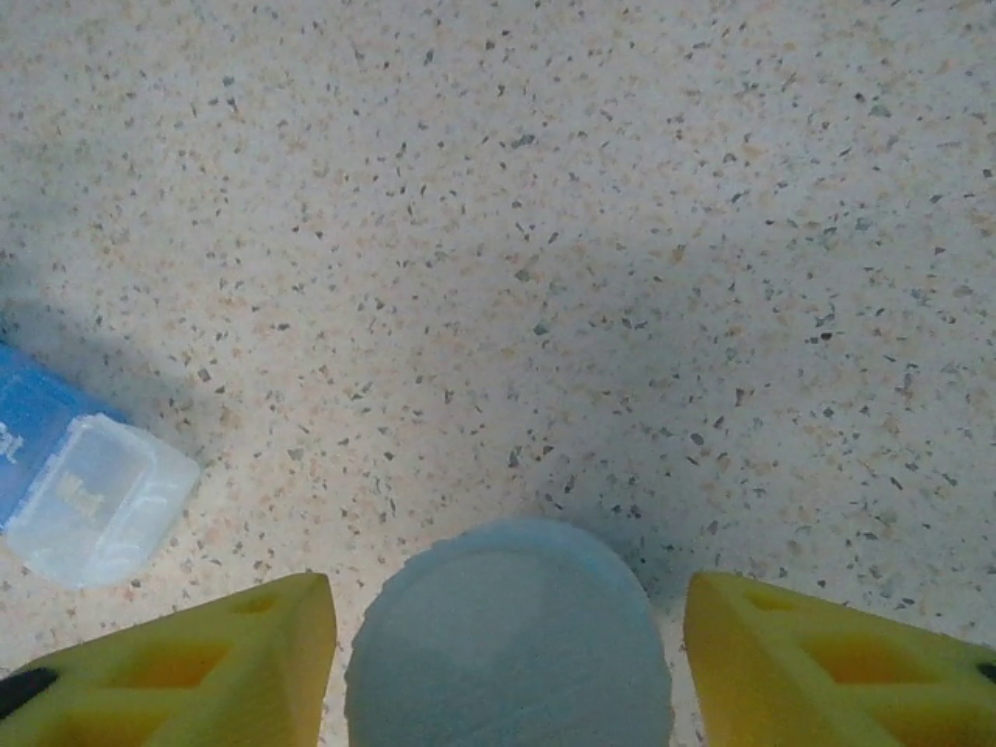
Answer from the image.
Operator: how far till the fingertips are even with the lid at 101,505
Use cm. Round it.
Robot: 6
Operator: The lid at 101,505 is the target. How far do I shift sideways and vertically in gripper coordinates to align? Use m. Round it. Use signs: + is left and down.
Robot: (0.11, 0.03)
